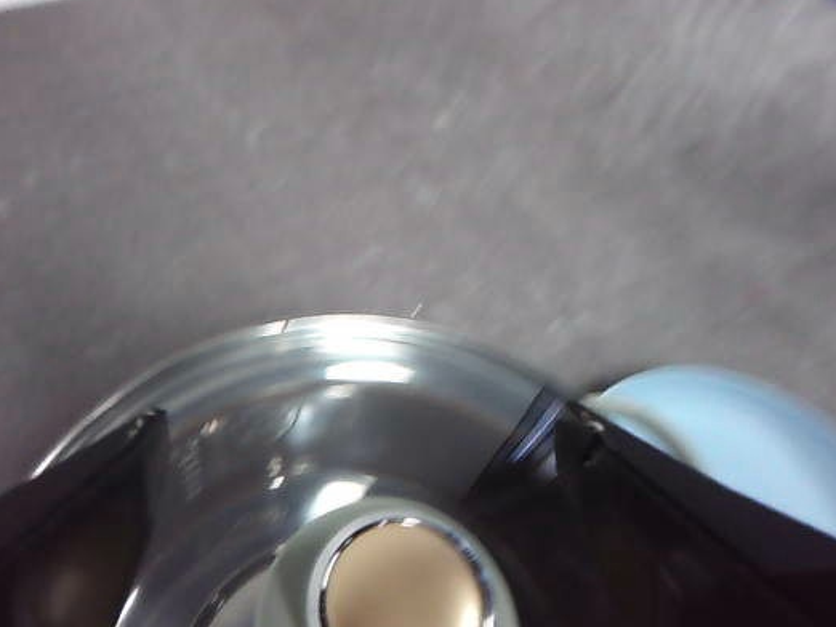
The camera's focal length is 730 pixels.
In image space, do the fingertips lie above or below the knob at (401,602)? above
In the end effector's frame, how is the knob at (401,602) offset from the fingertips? right 0.9 cm; down 5.8 cm; forward 1.8 cm
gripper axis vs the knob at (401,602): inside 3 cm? no
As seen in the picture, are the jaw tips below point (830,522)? no
